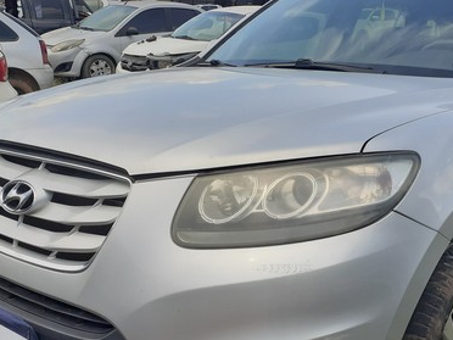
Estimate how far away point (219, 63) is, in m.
2.759
